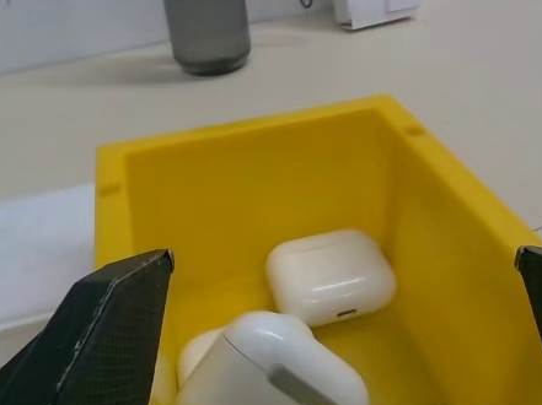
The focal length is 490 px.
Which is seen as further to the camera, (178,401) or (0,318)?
(0,318)

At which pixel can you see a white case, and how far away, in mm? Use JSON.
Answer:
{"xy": [272, 404], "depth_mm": 145}

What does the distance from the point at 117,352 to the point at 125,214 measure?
0.108 meters

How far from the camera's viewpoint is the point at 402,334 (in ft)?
0.690

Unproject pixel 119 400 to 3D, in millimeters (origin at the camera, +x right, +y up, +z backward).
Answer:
(-22, -29, -70)

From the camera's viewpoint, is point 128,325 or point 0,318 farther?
point 0,318

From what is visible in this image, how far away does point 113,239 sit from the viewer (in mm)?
164

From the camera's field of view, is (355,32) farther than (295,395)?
Yes

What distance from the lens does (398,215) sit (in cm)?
20.9

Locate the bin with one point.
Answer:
[440, 226]

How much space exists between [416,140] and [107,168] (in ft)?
0.404

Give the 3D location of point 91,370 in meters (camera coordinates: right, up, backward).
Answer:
(-0.023, -0.022, -0.063)

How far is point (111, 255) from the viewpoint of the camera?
157 millimetres

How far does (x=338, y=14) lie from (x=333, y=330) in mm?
448

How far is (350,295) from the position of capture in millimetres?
205

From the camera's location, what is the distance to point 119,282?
0.075 meters

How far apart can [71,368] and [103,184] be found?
136 millimetres

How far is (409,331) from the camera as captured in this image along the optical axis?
8.26 inches

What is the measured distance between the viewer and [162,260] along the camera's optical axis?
0.099 m
